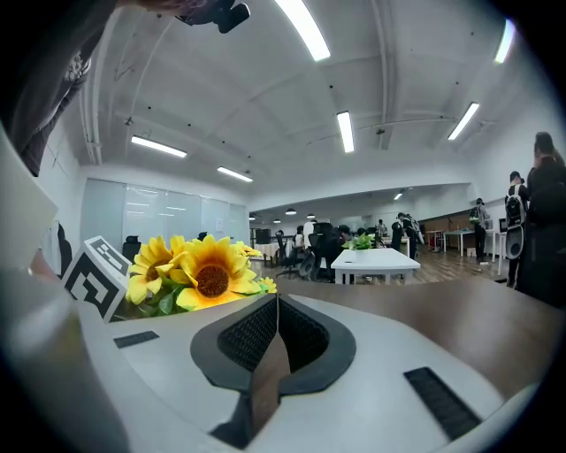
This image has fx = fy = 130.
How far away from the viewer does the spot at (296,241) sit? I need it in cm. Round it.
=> Maybe 304 cm.
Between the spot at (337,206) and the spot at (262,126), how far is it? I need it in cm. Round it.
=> Somewhere around 392 cm.
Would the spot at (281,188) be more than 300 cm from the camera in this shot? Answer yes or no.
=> Yes
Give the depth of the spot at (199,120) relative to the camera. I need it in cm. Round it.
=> The camera is 229 cm from the spot at (199,120).
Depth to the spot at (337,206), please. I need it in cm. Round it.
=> Around 512 cm.
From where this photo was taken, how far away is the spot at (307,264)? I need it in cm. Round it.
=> 249 cm, roughly.
